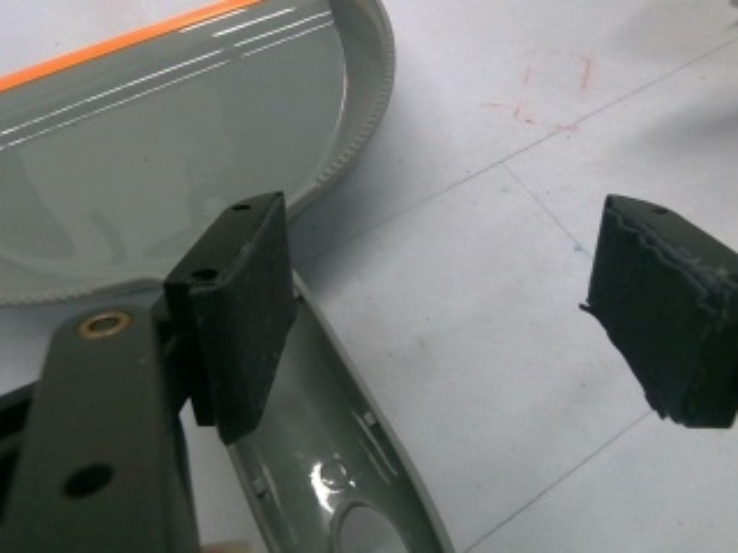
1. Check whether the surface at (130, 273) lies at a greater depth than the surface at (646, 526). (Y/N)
Y
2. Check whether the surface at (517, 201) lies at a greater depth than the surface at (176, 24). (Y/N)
N
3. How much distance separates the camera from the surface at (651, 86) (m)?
0.189 m from the camera.
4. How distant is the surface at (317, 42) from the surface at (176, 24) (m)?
That's roughly 0.063 m.
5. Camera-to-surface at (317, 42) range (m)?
Looks like 0.212 m.
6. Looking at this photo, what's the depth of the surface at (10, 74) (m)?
The camera is 0.214 m from the surface at (10, 74).
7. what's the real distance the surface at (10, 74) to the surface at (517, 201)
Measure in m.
Estimated: 0.208 m.
